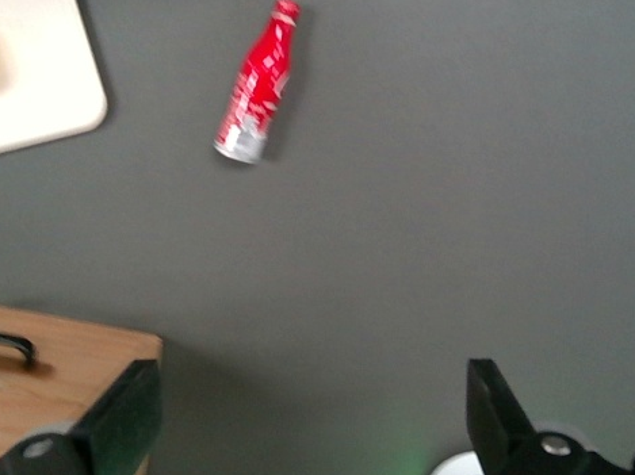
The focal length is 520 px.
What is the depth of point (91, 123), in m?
0.637
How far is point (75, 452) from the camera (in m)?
0.102
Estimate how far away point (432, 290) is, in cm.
67.2
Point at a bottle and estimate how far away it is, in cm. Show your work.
Location: (263, 75)
Endpoints: (240, 71), (283, 86)
Size in pixels = √((283 − 240)² + (86 − 71)²) = 46 px
Actual size ≈ 5.2 cm
Distance from the camera = focal length × actual size / size in pixels = 520 × 5.2 / 46 = 58.8 cm
